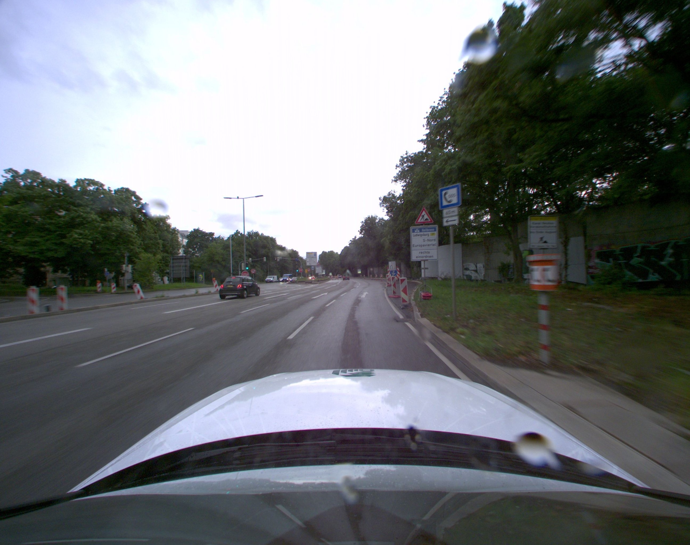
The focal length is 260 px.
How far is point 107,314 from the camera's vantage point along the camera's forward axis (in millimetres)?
10275

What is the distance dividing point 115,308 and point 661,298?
811 inches

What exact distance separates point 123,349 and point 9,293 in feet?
162

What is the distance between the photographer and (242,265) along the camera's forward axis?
67161 millimetres

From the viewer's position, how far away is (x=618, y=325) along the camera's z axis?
5.67 m

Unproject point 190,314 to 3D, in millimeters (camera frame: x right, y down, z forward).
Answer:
(-6086, 1651, 9854)

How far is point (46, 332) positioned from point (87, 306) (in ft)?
22.4

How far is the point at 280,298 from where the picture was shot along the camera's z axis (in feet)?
53.6

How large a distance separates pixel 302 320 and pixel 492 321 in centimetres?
540

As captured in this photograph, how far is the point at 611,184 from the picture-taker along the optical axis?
700 centimetres

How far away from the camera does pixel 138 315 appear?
994cm

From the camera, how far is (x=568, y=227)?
14501mm

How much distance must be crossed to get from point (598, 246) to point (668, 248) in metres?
2.43

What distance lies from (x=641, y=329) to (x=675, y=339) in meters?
0.83

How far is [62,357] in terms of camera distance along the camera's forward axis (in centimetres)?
483

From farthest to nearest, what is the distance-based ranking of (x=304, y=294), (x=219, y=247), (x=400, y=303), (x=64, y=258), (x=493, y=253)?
(x=219, y=247), (x=64, y=258), (x=493, y=253), (x=304, y=294), (x=400, y=303)

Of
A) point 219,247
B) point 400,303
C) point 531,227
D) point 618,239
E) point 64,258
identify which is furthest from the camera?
point 219,247

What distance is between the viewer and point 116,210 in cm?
4233

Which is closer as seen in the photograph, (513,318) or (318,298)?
(513,318)

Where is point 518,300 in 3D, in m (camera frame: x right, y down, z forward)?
(6.04, 1.05, 9.23)

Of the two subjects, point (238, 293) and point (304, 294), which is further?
point (304, 294)

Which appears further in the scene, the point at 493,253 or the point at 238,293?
the point at 493,253

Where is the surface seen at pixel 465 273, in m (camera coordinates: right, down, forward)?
(12.71, 0.28, 28.40)
